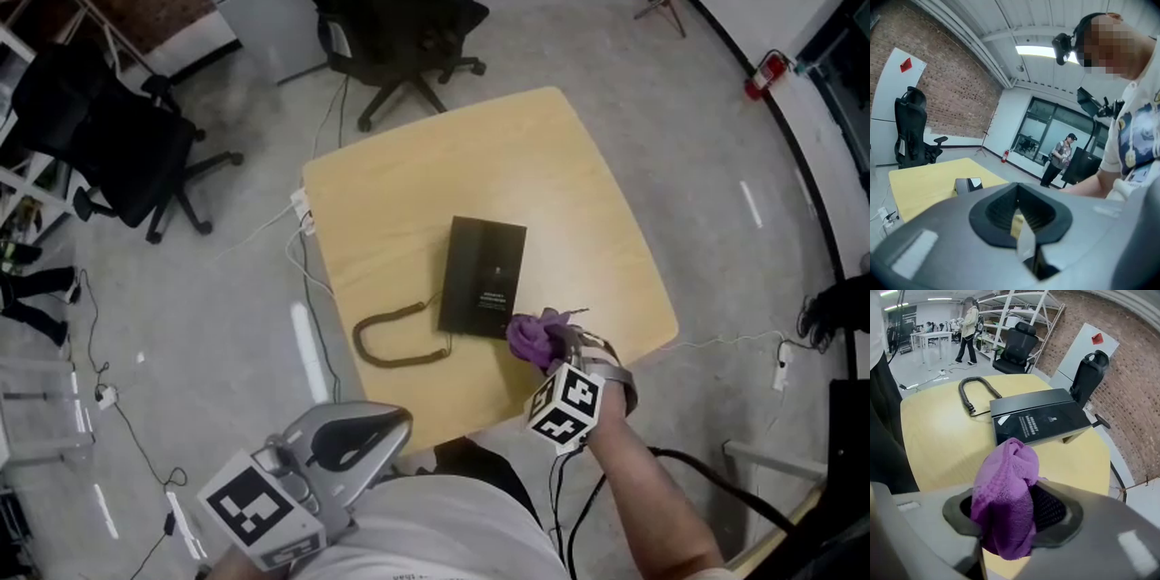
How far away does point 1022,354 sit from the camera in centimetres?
123.2

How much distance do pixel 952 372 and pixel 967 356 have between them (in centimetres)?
117.3

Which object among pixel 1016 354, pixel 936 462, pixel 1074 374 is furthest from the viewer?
pixel 1016 354

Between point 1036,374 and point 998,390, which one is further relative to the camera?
point 1036,374

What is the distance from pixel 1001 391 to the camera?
0.269 meters

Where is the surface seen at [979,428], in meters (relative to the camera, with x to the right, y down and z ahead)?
(-0.070, -0.013, 0.174)

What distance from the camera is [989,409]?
209 mm

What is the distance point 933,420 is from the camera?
0.145 meters

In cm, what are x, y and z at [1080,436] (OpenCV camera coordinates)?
(23.8, 0.5, 30.0)

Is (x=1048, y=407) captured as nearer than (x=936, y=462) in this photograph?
No

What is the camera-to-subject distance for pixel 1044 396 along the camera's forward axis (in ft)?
0.610

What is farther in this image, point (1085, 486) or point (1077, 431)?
point (1085, 486)

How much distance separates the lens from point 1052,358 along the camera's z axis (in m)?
1.567

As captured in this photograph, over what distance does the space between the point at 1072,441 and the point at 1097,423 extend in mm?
760

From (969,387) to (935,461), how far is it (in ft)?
0.688

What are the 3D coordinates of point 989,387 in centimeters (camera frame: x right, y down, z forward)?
(-7.4, -13.8, 24.2)

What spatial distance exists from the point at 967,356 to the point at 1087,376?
9.941ft

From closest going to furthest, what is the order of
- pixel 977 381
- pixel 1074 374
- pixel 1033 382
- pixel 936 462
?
pixel 936 462 < pixel 977 381 < pixel 1033 382 < pixel 1074 374

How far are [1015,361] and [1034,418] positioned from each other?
5.596 ft

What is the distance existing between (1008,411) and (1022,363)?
5.547 feet

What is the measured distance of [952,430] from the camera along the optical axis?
15.1 cm

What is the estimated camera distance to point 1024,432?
5.98 inches

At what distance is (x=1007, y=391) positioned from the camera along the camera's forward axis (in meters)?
0.279
